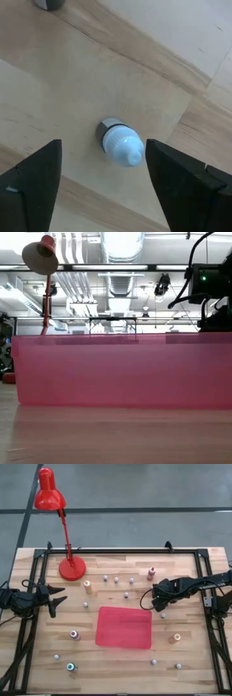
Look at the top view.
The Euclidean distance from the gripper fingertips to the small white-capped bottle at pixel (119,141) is 0.014 m.
